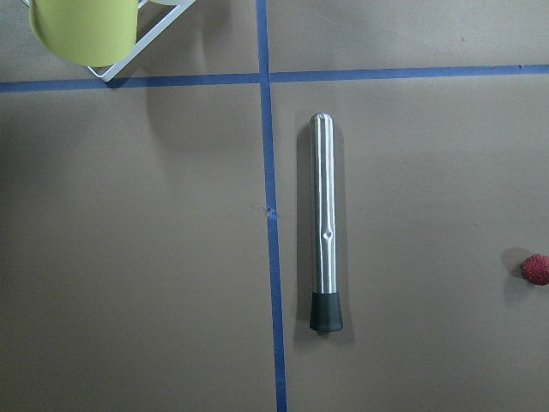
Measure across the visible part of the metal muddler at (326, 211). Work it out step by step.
True span ≈ 20.5 cm
Edge pixels: (326, 114), (326, 331)
Span in pixels = 331 - 114 = 217 px
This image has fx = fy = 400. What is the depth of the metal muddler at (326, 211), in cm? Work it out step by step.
Depth = focal length * true span / span in pixels = 400 * 20.5 / 217 = 37.8 cm
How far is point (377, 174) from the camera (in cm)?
40.1
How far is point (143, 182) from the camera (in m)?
0.387
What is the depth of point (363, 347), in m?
0.399
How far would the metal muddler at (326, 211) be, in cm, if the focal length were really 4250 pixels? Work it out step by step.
Depth = focal length * true span / span in pixels = 4250 * 20.5 / 217 = 401.5 cm
